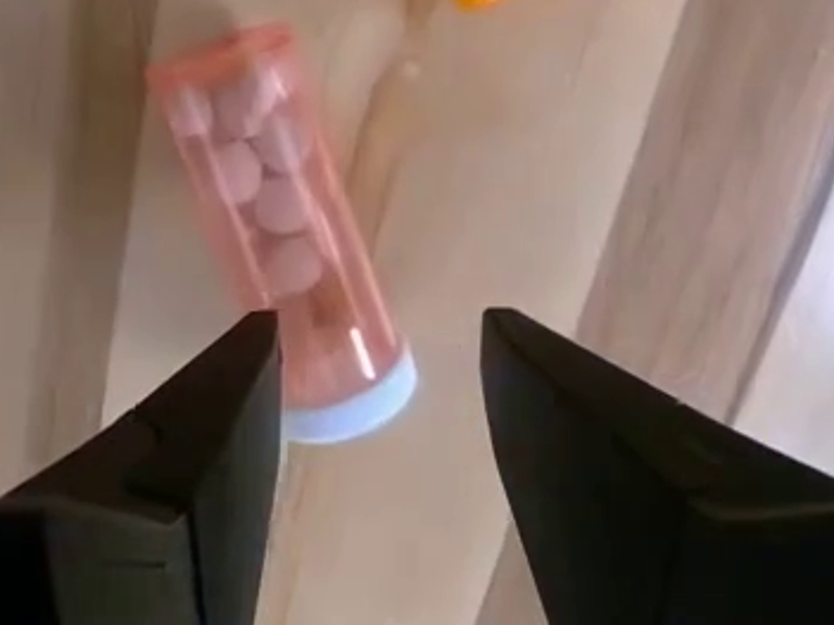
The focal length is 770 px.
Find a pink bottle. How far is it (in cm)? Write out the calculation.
Position in the image: (229, 89)
Opposite edges: (225, 262), (349, 215)
Size in pixels = √((349 - 225)² + (262 - 215)²) = 133 px
Physical size ≈ 2.1 cm
Distance = focal length · physical size / size in pixels = 770 · 2.1 / 133 = 12.2 cm
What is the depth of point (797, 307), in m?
0.157
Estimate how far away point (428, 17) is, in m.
0.126
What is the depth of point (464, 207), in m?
0.138
